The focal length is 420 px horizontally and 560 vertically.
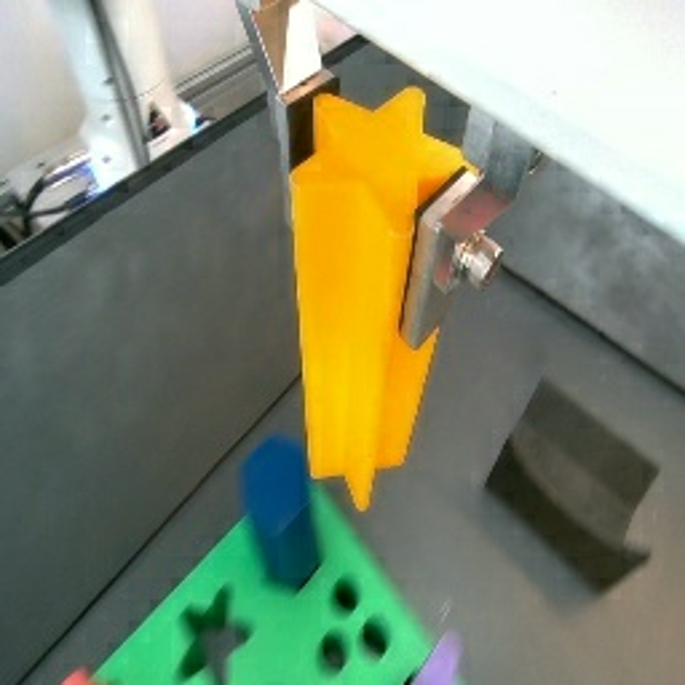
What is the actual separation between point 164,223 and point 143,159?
0.160 m

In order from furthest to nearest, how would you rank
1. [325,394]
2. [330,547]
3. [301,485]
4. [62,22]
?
1. [62,22]
2. [330,547]
3. [301,485]
4. [325,394]

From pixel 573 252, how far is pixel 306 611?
1.478ft

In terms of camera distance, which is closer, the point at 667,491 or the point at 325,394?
the point at 325,394

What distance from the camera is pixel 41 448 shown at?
0.347m

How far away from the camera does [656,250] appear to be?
1.583 ft

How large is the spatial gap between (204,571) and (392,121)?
1.009 ft

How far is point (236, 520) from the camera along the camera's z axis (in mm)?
409

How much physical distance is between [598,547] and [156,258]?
0.437 m

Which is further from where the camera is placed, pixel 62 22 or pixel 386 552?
pixel 62 22

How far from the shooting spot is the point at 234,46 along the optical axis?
963 mm

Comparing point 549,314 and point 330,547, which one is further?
point 549,314

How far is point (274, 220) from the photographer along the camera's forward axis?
464 millimetres

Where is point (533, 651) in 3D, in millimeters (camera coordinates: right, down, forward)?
(170, 196, 354)

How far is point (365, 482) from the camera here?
215 mm

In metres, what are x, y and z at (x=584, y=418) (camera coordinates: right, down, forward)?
(0.255, 0.056, 0.423)

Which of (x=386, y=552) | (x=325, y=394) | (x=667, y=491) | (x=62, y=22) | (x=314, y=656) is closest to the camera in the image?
(x=325, y=394)

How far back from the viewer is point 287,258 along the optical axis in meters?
0.472

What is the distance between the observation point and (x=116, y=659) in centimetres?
30.8

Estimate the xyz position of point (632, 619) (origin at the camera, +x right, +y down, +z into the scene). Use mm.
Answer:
(263, 181, 366)

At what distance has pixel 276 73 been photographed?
0.123 metres

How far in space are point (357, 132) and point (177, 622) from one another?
1.024 feet

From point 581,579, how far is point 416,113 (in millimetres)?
385
